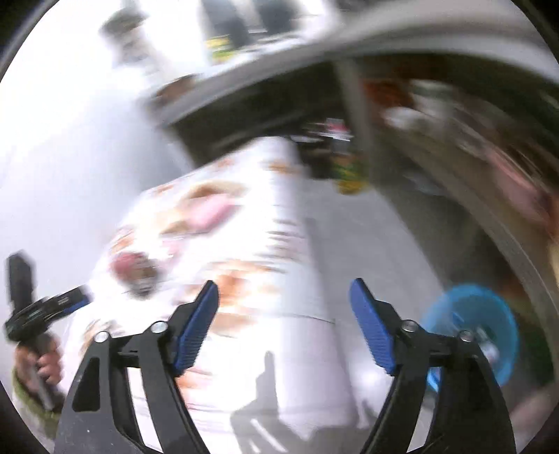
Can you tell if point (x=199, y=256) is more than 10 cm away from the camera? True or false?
true
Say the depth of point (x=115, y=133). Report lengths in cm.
64.9 cm
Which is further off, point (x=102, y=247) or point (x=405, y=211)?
point (x=405, y=211)
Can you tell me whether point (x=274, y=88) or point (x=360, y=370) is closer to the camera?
point (x=360, y=370)
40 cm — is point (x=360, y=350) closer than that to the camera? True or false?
false
